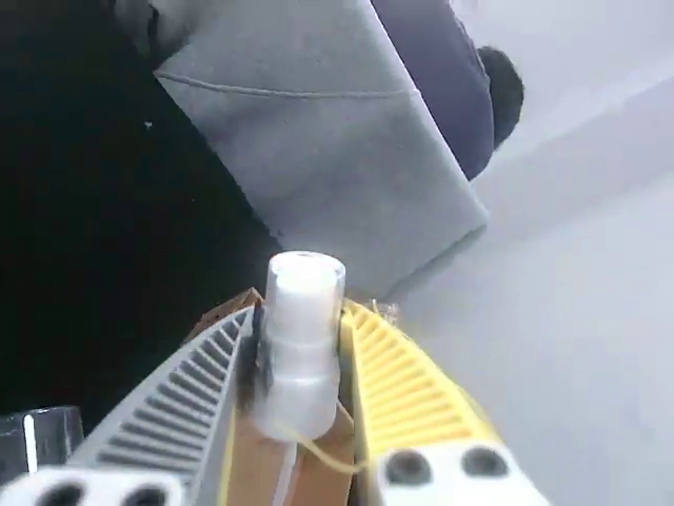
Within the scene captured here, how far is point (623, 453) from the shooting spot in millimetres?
753

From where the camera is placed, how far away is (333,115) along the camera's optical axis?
20.05 inches

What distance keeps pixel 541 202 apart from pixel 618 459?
537 millimetres

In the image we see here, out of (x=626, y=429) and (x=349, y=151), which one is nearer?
(x=349, y=151)

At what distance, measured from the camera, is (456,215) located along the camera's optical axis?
0.55m

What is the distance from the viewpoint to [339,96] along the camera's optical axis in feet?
1.64

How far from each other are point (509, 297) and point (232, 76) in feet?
2.43

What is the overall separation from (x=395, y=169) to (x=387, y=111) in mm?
62

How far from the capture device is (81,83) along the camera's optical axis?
399 mm

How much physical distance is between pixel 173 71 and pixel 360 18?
0.663 ft

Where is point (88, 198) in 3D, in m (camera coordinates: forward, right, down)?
(0.350, -0.172, -0.036)

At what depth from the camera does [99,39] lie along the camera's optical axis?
447mm

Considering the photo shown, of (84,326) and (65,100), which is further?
(65,100)

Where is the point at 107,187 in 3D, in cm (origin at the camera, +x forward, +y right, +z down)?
(37.1, -16.7, -4.8)

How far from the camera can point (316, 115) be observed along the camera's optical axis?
0.51 meters

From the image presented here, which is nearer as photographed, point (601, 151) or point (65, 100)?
point (65, 100)

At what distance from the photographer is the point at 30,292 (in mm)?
281

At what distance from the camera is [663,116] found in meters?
1.06

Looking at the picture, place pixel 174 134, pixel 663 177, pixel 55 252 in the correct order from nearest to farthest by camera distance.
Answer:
pixel 55 252 < pixel 174 134 < pixel 663 177

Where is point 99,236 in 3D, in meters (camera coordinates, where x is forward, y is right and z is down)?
(0.343, -0.161, -0.009)

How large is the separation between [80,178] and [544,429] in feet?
2.73

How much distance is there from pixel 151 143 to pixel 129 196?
0.08 meters

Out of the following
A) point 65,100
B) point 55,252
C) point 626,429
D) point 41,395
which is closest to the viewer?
point 41,395
